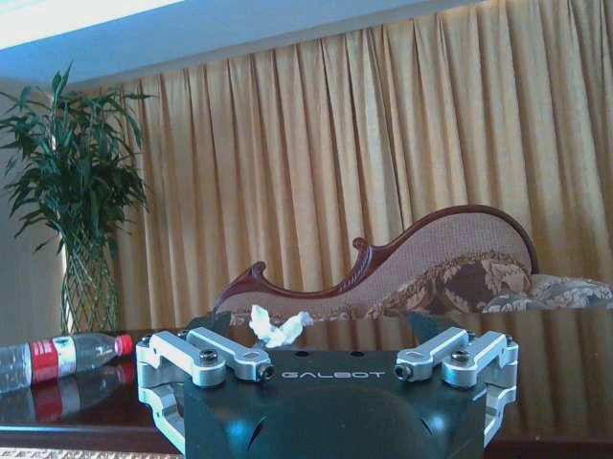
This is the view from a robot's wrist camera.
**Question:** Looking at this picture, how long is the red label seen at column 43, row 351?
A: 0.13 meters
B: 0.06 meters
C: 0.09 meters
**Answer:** B

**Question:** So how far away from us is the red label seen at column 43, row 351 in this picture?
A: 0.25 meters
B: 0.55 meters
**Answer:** B

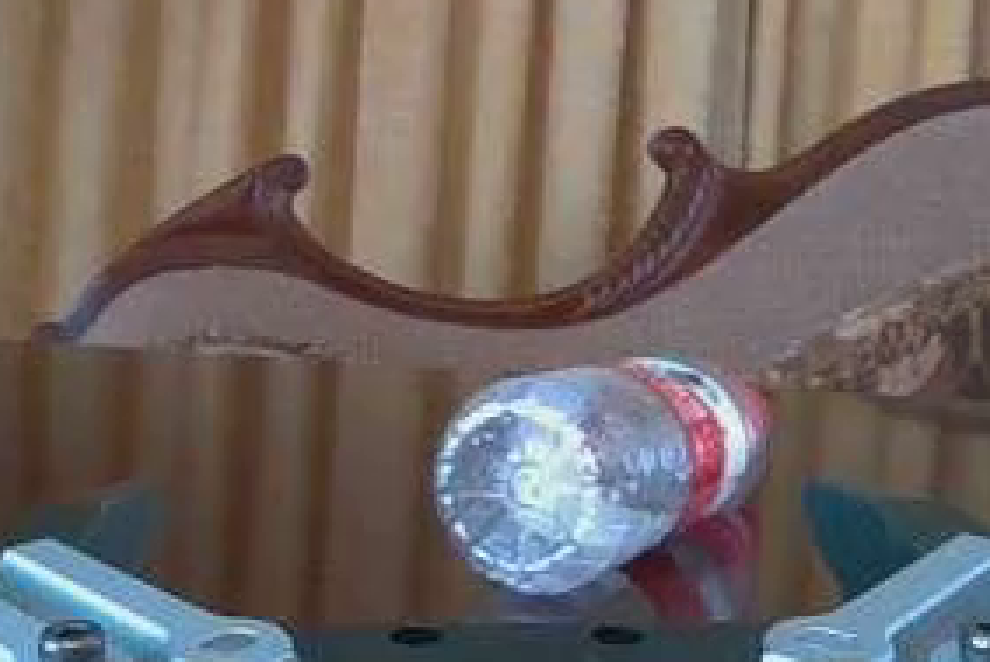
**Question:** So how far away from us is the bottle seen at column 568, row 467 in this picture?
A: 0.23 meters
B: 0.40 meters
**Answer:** B

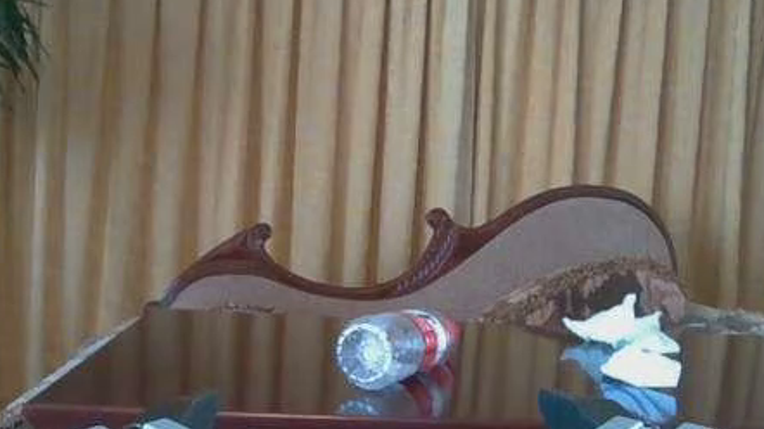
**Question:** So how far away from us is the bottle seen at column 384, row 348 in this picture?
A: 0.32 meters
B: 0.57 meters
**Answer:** B

